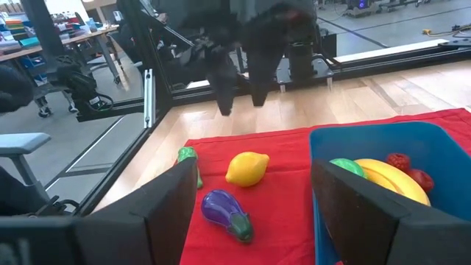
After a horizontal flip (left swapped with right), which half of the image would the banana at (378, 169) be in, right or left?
left
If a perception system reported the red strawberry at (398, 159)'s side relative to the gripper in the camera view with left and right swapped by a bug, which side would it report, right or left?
left
